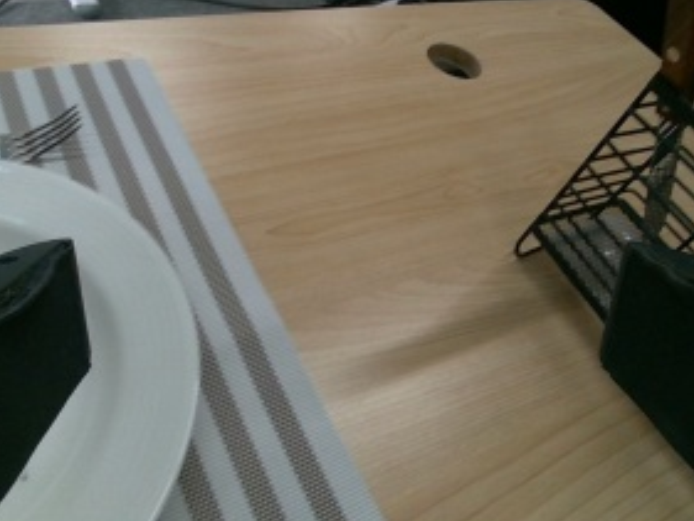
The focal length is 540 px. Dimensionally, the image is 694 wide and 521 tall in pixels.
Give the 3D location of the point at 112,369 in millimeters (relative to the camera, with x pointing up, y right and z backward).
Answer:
(-43, -94, -207)

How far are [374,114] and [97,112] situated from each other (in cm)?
18.7

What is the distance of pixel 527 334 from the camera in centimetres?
30.5

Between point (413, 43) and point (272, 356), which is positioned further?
point (413, 43)

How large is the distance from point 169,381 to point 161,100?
0.702 ft

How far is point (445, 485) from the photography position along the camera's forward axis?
240mm

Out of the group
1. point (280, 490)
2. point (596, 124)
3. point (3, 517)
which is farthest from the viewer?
point (596, 124)

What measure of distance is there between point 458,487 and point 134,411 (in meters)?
0.144

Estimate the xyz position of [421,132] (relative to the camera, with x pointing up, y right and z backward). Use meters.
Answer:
(0.092, 0.053, -0.392)

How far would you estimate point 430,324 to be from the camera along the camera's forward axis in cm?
29.2

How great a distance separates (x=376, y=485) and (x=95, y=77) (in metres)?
0.298

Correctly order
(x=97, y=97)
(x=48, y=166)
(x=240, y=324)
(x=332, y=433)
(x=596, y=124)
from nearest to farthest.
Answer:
1. (x=332, y=433)
2. (x=240, y=324)
3. (x=48, y=166)
4. (x=97, y=97)
5. (x=596, y=124)

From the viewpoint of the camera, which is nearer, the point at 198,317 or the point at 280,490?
the point at 280,490

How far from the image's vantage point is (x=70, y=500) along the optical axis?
176mm

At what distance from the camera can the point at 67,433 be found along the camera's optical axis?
7.88 inches

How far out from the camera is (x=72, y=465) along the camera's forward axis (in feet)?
0.620

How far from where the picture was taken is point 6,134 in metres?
0.291

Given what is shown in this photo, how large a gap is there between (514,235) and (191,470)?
0.791 feet

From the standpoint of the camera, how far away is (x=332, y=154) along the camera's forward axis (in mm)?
353

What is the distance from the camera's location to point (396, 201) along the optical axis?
13.50 inches

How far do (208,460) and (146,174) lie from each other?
0.547 ft

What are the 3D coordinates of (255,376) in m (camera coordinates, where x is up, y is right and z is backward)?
(-0.054, -0.043, -0.245)
